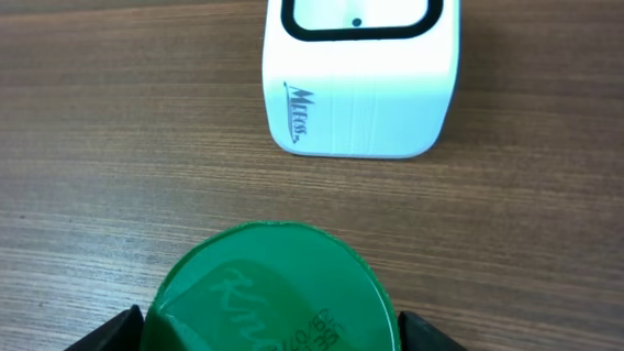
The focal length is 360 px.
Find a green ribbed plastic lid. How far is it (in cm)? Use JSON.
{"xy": [270, 320], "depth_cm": 8.6}
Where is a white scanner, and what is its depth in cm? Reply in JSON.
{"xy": [361, 54], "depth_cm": 16.4}
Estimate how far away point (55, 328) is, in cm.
18.9
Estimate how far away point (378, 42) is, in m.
0.163
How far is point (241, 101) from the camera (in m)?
0.249
